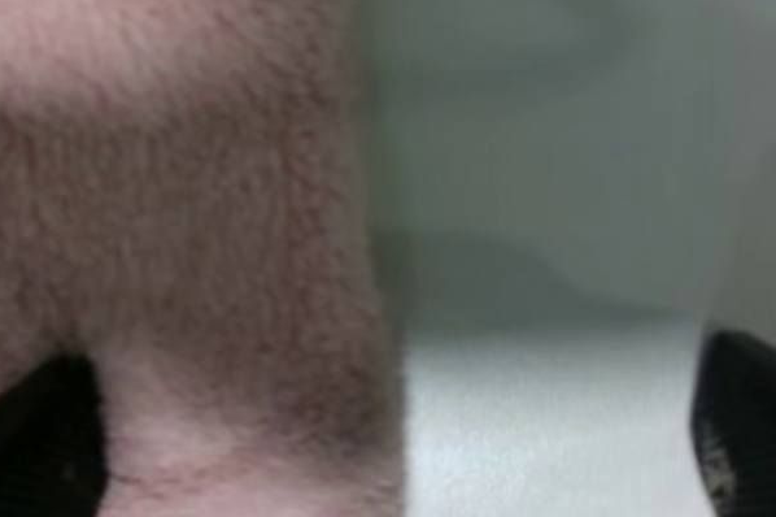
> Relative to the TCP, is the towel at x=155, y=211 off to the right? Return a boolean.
False
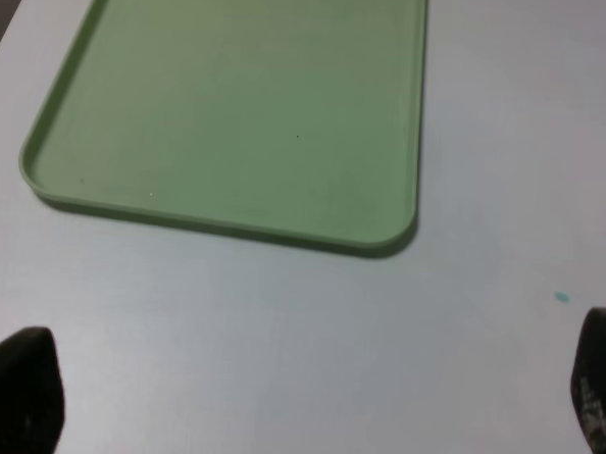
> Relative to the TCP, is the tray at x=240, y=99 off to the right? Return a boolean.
False
